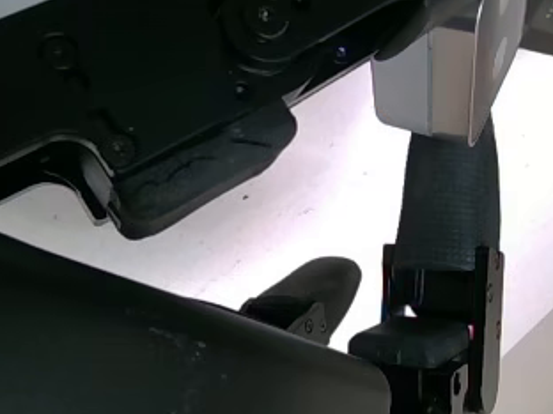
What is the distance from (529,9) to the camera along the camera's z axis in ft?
0.838

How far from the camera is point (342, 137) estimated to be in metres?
0.283

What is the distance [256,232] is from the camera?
0.925 ft

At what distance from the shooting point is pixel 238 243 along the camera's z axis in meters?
0.279

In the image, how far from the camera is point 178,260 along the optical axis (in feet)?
0.857

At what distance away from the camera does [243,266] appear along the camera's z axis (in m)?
0.290

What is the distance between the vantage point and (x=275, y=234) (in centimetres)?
29.0

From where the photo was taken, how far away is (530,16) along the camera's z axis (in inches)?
10.19
